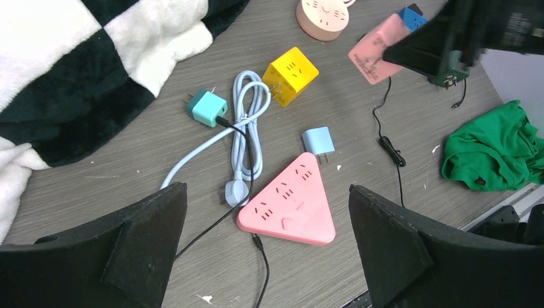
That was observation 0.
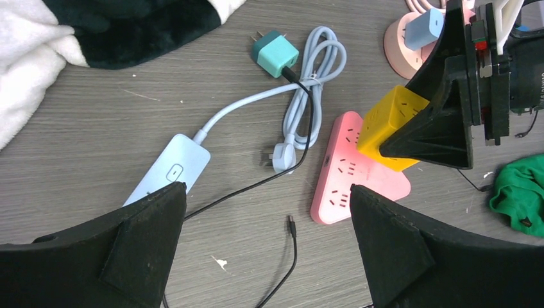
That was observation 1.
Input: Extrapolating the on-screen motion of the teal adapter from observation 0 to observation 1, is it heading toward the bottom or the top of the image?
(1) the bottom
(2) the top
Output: (2) the top
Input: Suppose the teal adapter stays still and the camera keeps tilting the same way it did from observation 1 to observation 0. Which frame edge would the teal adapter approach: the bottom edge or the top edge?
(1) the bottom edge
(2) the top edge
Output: (1) the bottom edge
